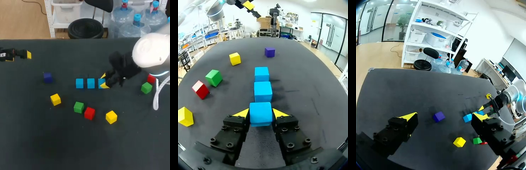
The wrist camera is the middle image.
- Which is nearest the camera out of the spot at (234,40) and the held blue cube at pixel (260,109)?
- the held blue cube at pixel (260,109)
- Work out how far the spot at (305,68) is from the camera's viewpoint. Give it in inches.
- 9.0 in
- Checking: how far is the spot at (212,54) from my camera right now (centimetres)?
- 30.2 cm
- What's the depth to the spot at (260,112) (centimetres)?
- 9.3 cm
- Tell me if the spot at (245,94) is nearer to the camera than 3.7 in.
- no
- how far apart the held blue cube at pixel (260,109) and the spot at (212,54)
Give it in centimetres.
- 38.4 cm
